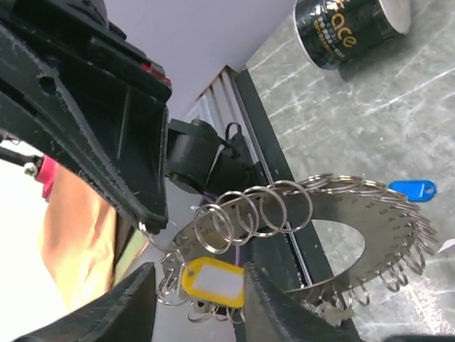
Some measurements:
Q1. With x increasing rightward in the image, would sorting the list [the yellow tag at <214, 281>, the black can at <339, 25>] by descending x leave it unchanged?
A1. no

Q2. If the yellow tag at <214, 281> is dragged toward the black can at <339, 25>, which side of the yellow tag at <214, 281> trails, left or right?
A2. left

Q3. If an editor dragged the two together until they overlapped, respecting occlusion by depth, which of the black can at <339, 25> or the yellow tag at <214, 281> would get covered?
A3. the black can

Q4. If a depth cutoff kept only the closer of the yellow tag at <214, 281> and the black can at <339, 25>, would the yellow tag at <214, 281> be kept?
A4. yes

